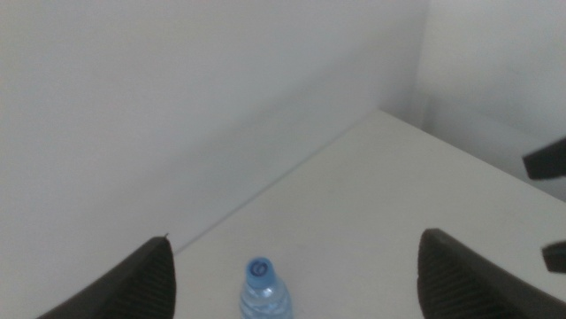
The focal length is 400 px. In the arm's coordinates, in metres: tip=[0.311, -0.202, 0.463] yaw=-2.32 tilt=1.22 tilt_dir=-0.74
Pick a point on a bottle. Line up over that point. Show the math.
Bottle: at (263, 296)
Going straight down, the gripper lands: below the picture
Gap right in the picture ≈ -0.044 m
Gap up in the picture ≈ 0.164 m
Picture right, in the arm's axes = (cos(yaw), sin(yaw)) = (cos(-2.32), sin(-2.32)) = (-0.681, -0.732)
Picture up, in the arm's axes = (-sin(yaw), cos(yaw)) = (0.732, -0.681)
Move = gap right × picture right + gap up × picture up = -0.044 × (-0.681, -0.732) + 0.164 × (0.732, -0.681) = (0.150, -0.079) m
Target = tip + move = (0.311, -0.202) + (0.150, -0.079) = (0.461, -0.281) m
Length of the move = √(0.150² + (-0.079)²) = 0.170 m
Lined up before moving (within 0.02 m)? 0.170 ≥ 0.02, so no
